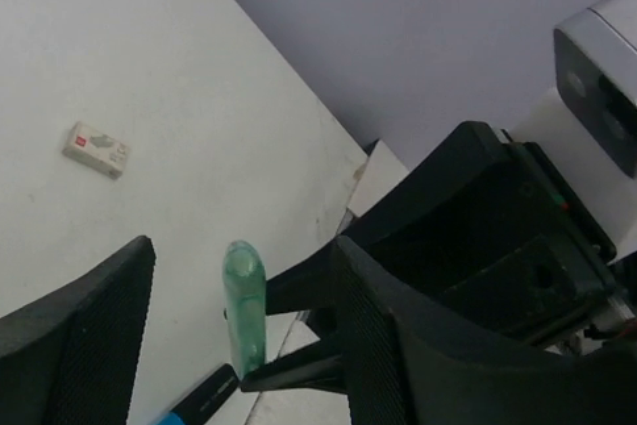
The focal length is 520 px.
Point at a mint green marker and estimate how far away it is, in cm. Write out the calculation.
Location: (246, 353)
Edge pixels: (227, 309), (265, 309)
Size in the image = 265 - 227 = 38 px
Actual size ~ 1.4 cm
Depth = focal length * actual size / size in the image = 520 * 1.4 / 38 = 19.2 cm
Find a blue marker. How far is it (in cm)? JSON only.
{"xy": [187, 417], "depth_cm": 40.3}
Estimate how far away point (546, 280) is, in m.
0.156
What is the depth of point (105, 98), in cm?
51.3
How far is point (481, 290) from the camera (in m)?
0.167
